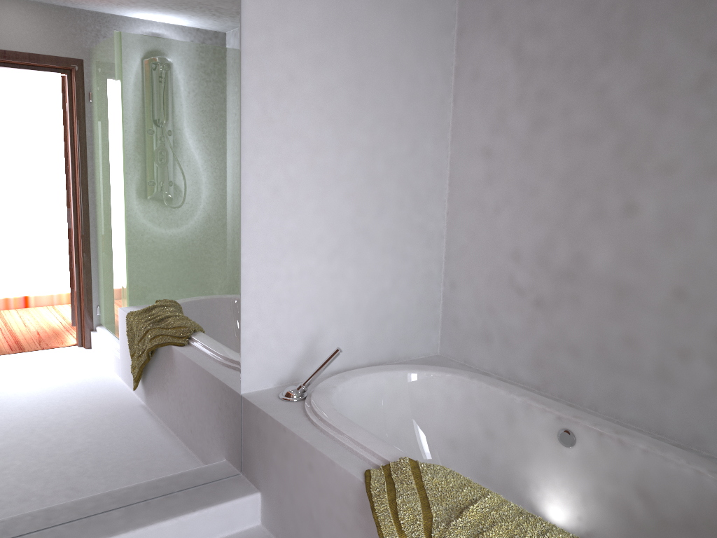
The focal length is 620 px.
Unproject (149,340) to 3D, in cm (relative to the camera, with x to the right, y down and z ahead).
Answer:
(-72, 25, 215)

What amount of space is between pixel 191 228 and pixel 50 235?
0.45m

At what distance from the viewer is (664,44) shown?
2030 millimetres

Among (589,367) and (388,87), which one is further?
(388,87)

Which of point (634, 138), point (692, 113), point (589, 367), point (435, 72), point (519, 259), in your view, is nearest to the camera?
point (692, 113)

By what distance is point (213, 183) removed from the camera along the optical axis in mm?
2198

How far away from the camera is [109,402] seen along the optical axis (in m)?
2.10

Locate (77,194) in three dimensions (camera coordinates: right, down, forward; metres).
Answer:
(-0.88, -0.23, 1.94)

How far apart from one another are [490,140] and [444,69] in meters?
0.40

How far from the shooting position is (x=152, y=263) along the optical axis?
6.93ft

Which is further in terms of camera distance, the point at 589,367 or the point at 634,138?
the point at 589,367

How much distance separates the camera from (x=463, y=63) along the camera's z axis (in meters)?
2.76

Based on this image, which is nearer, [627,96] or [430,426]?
[627,96]

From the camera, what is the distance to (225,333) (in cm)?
231

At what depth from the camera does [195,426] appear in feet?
7.52

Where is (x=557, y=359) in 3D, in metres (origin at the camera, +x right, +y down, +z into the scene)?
(0.79, 0.36, 2.45)

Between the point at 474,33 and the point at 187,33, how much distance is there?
1.26 metres

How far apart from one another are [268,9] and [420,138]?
862 millimetres

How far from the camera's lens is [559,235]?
2406 millimetres

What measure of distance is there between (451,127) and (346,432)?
4.97 feet

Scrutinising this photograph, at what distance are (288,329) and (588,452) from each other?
1.20 m

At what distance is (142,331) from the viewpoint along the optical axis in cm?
213

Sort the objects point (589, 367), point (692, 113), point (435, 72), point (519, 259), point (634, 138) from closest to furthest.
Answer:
1. point (692, 113)
2. point (634, 138)
3. point (589, 367)
4. point (519, 259)
5. point (435, 72)
